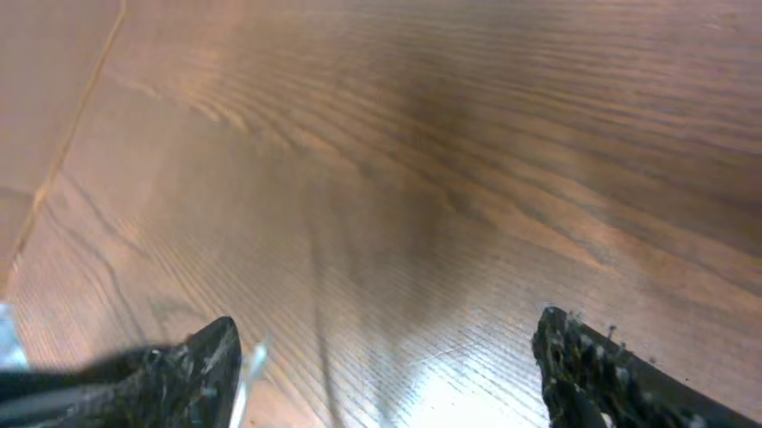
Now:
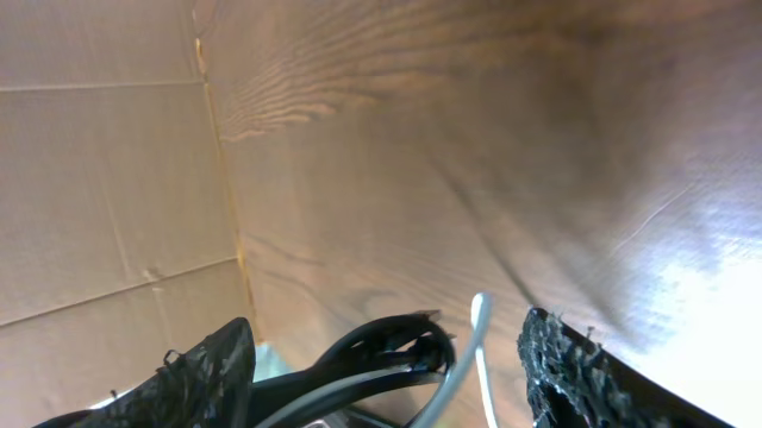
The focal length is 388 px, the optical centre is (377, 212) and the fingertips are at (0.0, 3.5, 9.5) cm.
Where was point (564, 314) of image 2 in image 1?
[347, 401]
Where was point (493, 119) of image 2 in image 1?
[374, 222]
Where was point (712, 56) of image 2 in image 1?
[516, 268]
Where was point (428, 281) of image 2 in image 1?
[246, 321]
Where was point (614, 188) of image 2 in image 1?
[428, 320]
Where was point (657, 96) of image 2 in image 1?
[479, 274]
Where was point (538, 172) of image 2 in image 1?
[385, 281]
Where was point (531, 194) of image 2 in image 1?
[372, 294]
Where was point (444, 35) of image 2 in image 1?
[373, 138]
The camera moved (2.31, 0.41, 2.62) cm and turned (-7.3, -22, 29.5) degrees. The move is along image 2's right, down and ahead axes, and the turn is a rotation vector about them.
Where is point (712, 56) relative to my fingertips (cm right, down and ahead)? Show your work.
Same point in image 1: (516, 268)
Lens distortion: small
With the camera's turn undone = (516, 268) rotated by (7.3, 22, -29.5) degrees = (715, 87)
Parallax in y = 87 − 56 = 31 px
Pixels from centre = 87 − 212 = -125 px
Depth = (focal length × move down − pixels from centre × move ahead) / parallax = (388 × 0.41 − (-125) × 2.62) / 31 = (159.08 − (-327.5)) / 31 = 486.58 / 31 = 15.7 cm
Right of the camera ≈ 13.7 cm
Down from the camera ≈ -6.4 cm
From the fingertips = (right, down, depth) − fingertips = (13.7, -6.4, 15.7) − (0.0, 3.5, 9.5) = (13.7, -9.9, 6.2) cm
Between the fingers? no
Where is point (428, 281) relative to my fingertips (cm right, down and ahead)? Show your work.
Same point in image 1: (246, 321)
Lens distortion: small
With the camera's turn undone = (246, 321) rotated by (7.3, 22, -29.5) degrees = (449, 279)
Parallax in x = 449 − 428 = 21 px
Pixels from centre = 449 − 377 = 72 px
Depth = (focal length × move right − pixels from centre × move ahead) / parallax = (388 × 2.31 − 72 × 2.62) / 21 = (896.28 − 188.64) / 21 = 707.64 / 21 = 33.7 cm
Right of the camera = (x − centre x) × depth / focal length = (428 − 377) × 33.7 / 388 = 4.4 cm
Down from the camera = (y − centre y) × depth / focal length = (281 − 212) × 33.7 / 388 = 6.0 cm
From the fingertips = (right, down, depth) − fingertips = (4.4, 6.0, 33.7) − (0.0, 3.5, 9.5) = (4.4, 2.5, 24.2) cm
Between the fingers? no
